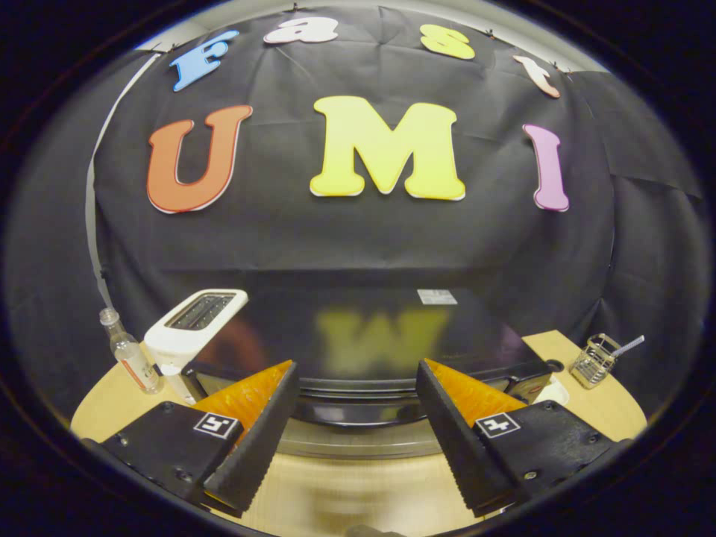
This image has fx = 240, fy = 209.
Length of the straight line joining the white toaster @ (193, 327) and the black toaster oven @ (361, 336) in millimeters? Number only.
246
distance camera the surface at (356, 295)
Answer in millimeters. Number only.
328
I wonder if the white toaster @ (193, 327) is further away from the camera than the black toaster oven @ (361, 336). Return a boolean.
true
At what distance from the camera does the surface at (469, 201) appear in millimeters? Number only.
499
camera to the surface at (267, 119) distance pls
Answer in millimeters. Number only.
426
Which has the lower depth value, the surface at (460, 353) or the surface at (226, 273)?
surface at (460, 353)
